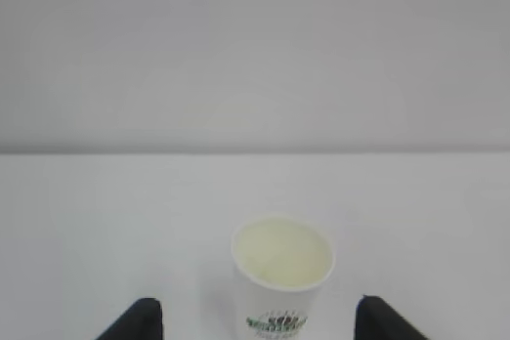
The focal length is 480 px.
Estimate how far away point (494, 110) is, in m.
0.744
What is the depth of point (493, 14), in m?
0.631
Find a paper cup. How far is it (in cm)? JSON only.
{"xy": [283, 257], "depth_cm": 45.4}
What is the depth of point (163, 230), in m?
0.576
